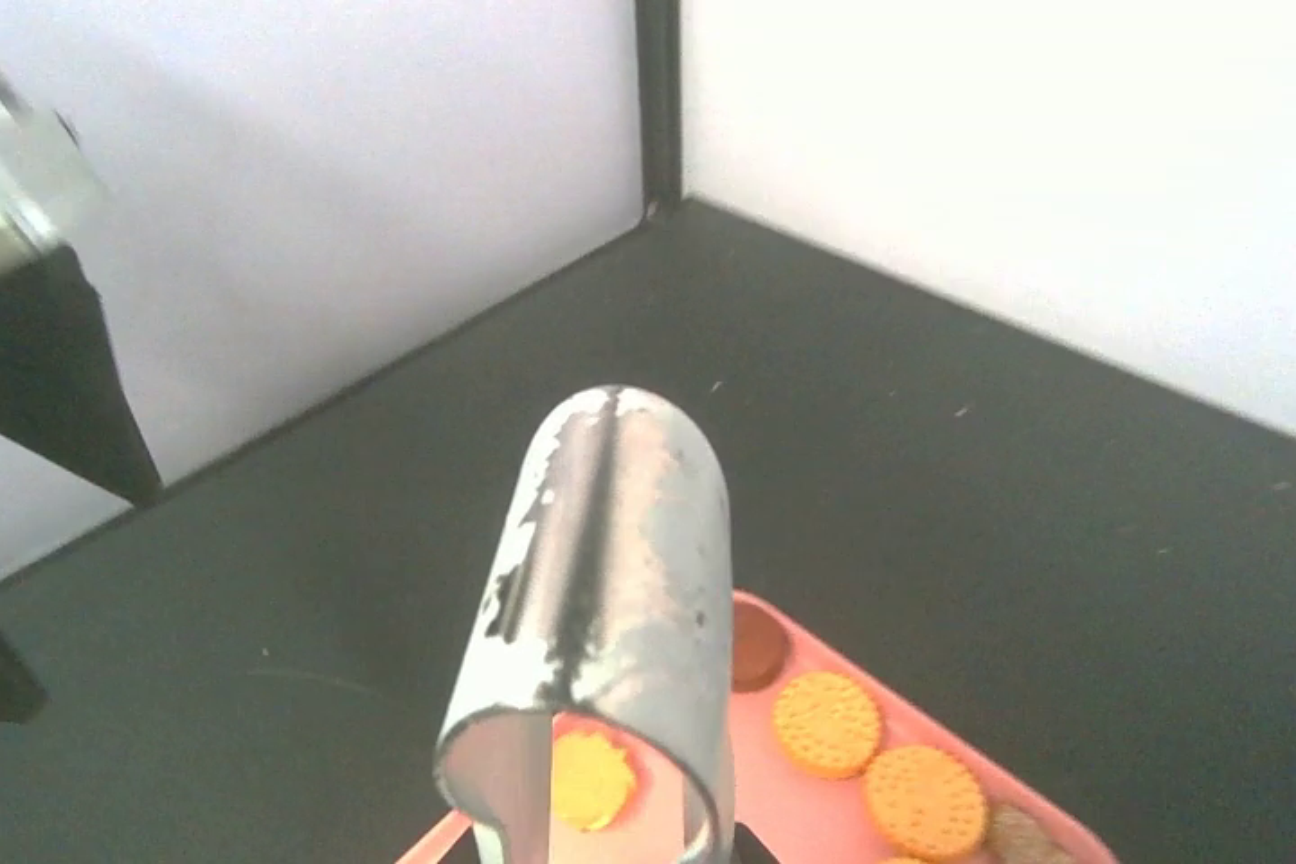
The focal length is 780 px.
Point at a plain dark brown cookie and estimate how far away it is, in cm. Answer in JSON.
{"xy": [760, 639], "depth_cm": 37.4}
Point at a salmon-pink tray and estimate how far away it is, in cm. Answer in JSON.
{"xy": [803, 814], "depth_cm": 32.9}
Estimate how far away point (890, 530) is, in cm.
43.7
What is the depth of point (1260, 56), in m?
0.40
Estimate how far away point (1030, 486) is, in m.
0.45
